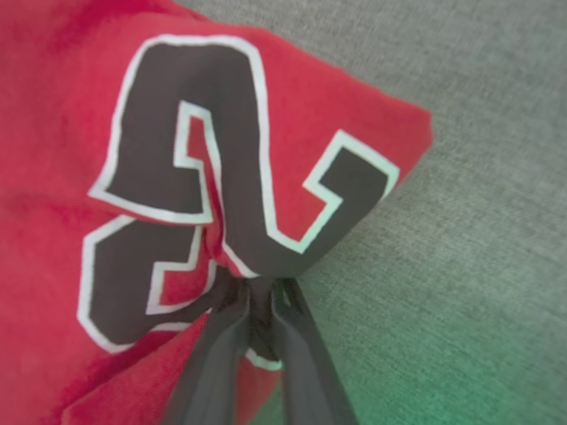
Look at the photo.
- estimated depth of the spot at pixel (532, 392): 7.5 cm
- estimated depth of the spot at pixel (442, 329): 8.0 cm
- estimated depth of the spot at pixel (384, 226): 8.6 cm
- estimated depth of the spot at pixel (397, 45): 9.2 cm
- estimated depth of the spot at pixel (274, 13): 10.2 cm
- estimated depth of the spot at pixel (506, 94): 8.5 cm
